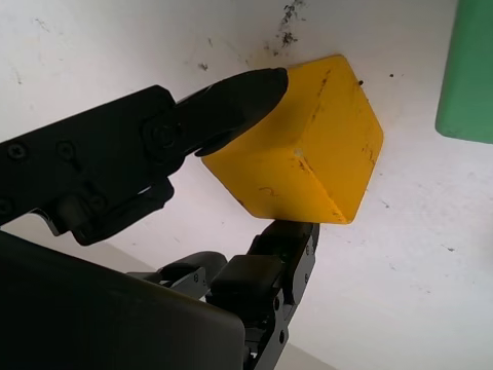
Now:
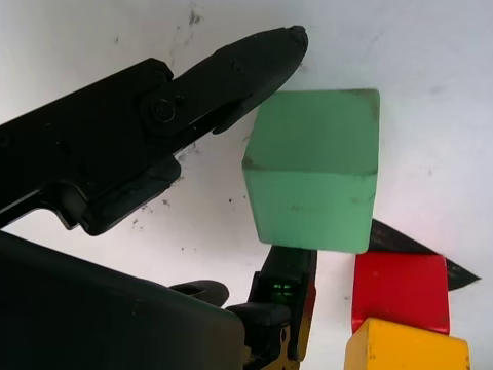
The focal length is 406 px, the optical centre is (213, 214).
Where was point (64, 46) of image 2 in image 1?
out of view
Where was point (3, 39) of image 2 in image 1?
out of view
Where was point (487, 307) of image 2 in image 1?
out of view
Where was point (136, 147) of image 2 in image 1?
on the gripper
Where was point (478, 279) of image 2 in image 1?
out of view
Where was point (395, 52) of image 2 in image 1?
out of view
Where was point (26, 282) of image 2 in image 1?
on the gripper
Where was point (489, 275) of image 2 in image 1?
out of view
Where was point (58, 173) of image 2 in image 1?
on the gripper
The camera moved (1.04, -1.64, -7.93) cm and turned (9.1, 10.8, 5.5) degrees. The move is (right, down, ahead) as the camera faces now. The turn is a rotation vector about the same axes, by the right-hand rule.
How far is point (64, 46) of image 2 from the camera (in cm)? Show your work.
Same point in image 1: out of view, so can't triangulate
Depth by eye ≈ 19.1 cm
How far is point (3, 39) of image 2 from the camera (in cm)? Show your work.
Same point in image 1: out of view, so can't triangulate
Depth by eye ≈ 19.8 cm
